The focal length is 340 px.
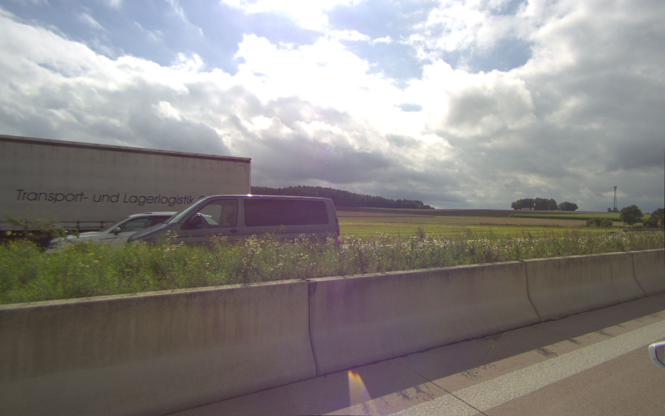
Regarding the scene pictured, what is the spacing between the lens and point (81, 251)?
3.72m

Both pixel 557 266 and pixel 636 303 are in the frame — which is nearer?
pixel 557 266

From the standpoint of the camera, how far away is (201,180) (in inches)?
533

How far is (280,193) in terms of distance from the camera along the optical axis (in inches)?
599

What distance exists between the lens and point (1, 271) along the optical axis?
3.09 metres

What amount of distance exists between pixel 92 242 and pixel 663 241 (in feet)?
38.1

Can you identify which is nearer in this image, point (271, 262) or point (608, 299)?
point (271, 262)

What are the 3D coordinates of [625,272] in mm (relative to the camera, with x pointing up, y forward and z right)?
(-1159, 6646, 5657)

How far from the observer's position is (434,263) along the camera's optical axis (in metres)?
4.51

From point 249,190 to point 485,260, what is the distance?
11.3 meters

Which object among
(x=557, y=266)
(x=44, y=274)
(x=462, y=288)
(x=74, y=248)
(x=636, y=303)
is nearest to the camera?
(x=44, y=274)

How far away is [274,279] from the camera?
3.37m

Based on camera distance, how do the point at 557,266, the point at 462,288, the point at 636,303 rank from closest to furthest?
the point at 462,288, the point at 557,266, the point at 636,303

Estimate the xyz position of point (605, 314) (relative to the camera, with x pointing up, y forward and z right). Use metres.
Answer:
(-1.55, 5.30, 4.21)

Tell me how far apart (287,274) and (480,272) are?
2638 mm

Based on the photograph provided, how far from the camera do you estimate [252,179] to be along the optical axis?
14.6 metres

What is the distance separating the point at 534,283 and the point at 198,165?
12184 mm

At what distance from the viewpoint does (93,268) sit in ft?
11.0

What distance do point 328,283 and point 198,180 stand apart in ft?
38.1

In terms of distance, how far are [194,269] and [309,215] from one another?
6229 mm

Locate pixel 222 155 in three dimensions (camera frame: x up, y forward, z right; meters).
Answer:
(2.18, 14.01, -4.61)

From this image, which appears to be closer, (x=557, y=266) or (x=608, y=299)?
(x=557, y=266)

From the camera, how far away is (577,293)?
18.2ft
